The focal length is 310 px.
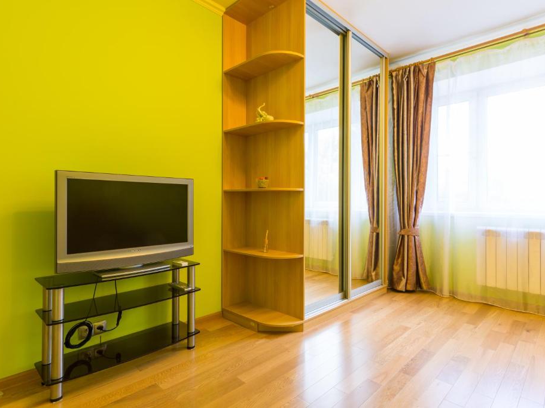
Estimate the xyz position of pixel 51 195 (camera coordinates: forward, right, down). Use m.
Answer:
(1.84, -1.29, -0.05)

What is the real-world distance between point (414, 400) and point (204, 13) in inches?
119

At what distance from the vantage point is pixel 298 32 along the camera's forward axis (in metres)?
2.40

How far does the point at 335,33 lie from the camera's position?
2.89m

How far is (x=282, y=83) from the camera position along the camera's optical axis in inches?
100

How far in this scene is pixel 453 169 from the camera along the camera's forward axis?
3.13 meters

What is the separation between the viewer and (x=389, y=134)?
3.55 meters

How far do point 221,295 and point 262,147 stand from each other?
52.6 inches

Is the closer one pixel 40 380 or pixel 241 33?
pixel 40 380

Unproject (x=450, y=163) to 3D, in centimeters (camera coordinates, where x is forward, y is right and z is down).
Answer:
(314, 184, -42)

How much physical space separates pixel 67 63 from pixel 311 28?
1.92 m

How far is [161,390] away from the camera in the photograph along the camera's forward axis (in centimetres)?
168

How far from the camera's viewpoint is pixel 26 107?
1.76 m

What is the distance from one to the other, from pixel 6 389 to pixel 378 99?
3.77 metres

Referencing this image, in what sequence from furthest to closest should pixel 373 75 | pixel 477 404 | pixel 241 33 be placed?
pixel 373 75 → pixel 241 33 → pixel 477 404

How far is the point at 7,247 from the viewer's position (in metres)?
1.71

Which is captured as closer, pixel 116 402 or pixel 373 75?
pixel 116 402

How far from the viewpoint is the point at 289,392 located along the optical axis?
1644 mm

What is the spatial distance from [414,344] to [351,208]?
1.27 m

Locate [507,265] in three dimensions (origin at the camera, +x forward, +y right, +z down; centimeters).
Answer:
(284, 220, 58)

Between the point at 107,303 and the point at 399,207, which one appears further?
the point at 399,207

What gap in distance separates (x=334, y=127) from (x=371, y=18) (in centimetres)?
104

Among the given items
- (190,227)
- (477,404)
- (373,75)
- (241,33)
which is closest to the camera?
(477,404)
